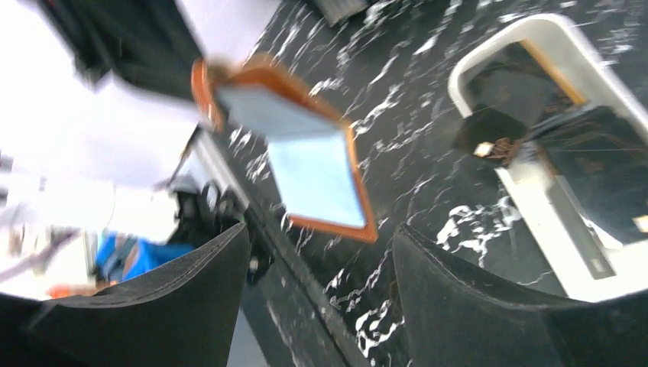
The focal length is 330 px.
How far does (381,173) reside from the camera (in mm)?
448

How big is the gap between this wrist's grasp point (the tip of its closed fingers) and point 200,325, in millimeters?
71

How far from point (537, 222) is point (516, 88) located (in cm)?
13.1

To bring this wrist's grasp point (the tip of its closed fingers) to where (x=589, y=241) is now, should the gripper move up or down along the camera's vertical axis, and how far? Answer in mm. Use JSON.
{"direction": "down", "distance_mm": 25}

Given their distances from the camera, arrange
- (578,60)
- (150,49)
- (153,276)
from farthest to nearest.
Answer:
(578,60)
(150,49)
(153,276)

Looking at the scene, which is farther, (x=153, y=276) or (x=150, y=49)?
(x=150, y=49)

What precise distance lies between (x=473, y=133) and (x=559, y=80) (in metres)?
0.084

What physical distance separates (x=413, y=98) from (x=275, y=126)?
0.886ft

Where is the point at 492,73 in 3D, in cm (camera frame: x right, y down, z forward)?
(15.8, -10.6, 31.0)

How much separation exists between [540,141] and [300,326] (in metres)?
0.384

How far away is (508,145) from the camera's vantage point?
0.283 metres

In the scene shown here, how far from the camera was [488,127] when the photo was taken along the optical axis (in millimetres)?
298

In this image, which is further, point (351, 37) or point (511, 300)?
point (351, 37)

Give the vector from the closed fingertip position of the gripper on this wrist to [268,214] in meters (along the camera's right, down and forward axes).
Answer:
(-0.095, 0.028, 0.423)

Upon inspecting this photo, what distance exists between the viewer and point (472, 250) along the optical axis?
356 mm

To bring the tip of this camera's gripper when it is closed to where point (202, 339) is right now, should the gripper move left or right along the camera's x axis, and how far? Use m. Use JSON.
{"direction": "left", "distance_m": 0.032}

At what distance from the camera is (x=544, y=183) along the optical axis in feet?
1.068

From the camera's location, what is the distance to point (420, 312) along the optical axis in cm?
10.5

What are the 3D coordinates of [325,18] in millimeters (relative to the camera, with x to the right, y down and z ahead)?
(2, -299, 587)

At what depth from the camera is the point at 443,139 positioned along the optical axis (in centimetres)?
40.4

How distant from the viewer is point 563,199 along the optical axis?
0.914 ft

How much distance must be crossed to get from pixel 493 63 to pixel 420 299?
0.287 metres

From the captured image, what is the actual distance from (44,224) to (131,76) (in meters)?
0.265

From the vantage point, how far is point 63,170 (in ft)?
2.203

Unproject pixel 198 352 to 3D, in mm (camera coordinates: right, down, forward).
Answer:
(-34, 44, 87)

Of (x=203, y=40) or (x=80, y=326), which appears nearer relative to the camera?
(x=80, y=326)

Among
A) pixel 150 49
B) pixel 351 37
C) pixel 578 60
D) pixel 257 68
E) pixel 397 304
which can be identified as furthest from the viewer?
pixel 351 37
